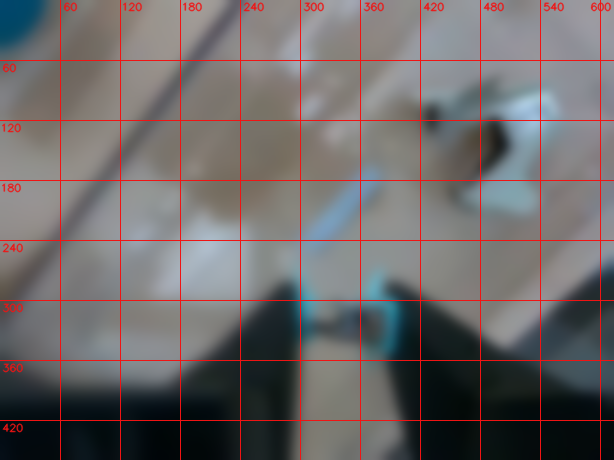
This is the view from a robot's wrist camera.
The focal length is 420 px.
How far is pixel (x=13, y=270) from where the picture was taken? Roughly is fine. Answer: 6 inches
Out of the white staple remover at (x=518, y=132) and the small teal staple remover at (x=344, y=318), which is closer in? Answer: the small teal staple remover
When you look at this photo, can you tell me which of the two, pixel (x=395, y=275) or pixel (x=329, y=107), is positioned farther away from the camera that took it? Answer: pixel (x=395, y=275)
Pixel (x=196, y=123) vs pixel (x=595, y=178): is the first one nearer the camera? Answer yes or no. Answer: yes
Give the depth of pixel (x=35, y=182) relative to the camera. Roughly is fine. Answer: 6 inches
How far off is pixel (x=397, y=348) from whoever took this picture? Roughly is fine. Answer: 3 inches
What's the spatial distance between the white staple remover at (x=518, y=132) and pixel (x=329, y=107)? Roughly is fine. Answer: 3 inches
